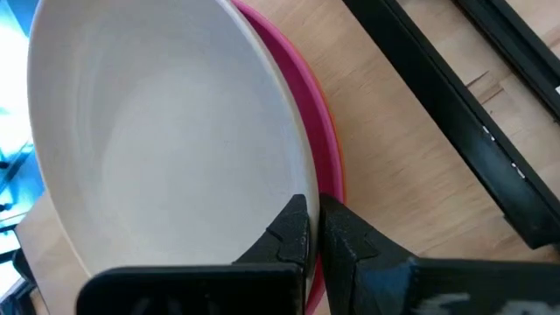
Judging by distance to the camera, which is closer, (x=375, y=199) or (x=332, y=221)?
(x=332, y=221)

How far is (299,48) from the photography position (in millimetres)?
155

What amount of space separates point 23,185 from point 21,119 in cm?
53.2

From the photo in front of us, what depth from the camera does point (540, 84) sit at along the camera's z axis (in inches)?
8.71

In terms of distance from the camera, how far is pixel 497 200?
3.85 inches

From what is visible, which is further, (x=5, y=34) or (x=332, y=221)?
(x=5, y=34)

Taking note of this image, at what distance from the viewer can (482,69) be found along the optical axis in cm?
24.3

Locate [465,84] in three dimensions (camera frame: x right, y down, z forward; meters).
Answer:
(0.159, -0.065, 0.249)

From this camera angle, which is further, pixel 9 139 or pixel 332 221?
pixel 9 139

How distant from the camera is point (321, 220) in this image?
0.090 meters

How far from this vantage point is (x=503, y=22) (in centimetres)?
22.9

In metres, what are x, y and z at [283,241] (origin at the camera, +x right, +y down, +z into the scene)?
(-0.001, 0.020, 0.068)

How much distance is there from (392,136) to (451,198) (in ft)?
0.128

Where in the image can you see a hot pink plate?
(306, 97)

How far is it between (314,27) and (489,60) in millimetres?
183

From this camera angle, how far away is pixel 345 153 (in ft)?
0.492

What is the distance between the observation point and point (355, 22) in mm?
142

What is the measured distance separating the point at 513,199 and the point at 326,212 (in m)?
0.065

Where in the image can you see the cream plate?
(158, 131)
